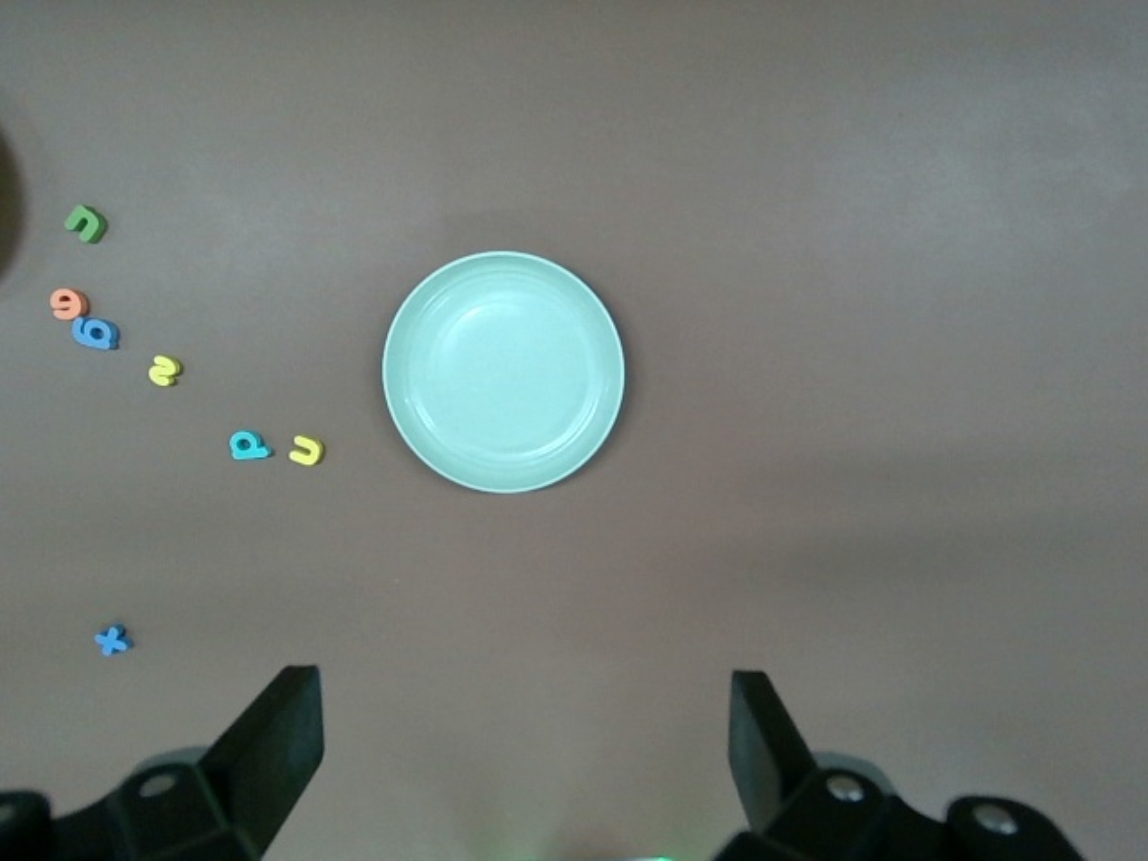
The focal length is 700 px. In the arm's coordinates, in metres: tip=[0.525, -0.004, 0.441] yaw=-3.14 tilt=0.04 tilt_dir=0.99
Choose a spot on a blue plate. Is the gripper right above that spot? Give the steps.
Blue plate: pixel (504, 366)
Going straight down, the gripper lands at: (571, 429)
Offset right in the picture ≈ -0.055 m
Offset up in the picture ≈ 0.053 m
Picture right, in the arm's axes = (cos(yaw), sin(yaw)) = (cos(-3.14), sin(-3.14)) = (-1.000, -0.002)
Picture up, in the arm's axes = (-sin(yaw), cos(yaw)) = (0.002, -1.000)
Move = offset right × picture right + offset up × picture up = -0.055 × (-1.000, -0.002) + 0.053 × (0.002, -1.000) = (0.055, -0.053) m
New position = tip + move = (0.525, -0.004) + (0.055, -0.053) = (0.580, -0.057) m
Length of the move = √(0.055² + (-0.053)²) = 0.076 m
Lined up (within 0.02 m)? 0.076 ≥ 0.02, so no
